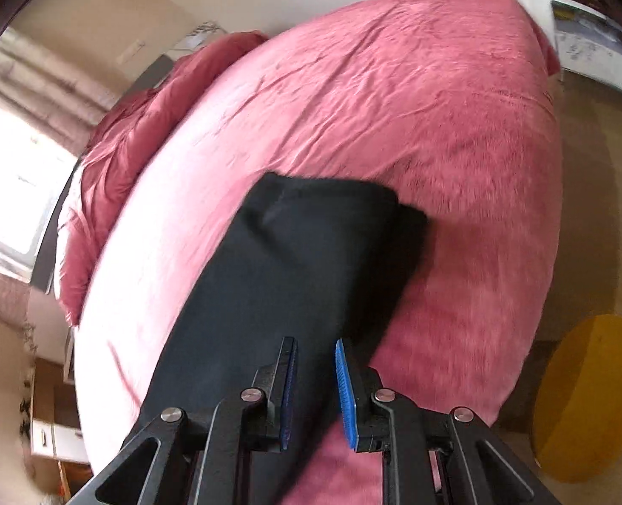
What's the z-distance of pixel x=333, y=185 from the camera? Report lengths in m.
The depth of pixel x=333, y=185 is 0.202 m.
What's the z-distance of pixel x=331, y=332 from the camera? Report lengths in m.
The depth of pixel x=331, y=332 is 0.152 m.
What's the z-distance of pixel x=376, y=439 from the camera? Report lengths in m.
The depth of pixel x=376, y=439 is 0.062 m.
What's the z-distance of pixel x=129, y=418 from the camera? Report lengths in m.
The depth of pixel x=129, y=418 is 0.280 m.
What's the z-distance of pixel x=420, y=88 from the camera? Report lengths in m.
The depth of pixel x=420, y=88 is 0.246 m.
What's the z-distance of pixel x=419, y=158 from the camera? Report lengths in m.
The depth of pixel x=419, y=158 is 0.202 m.
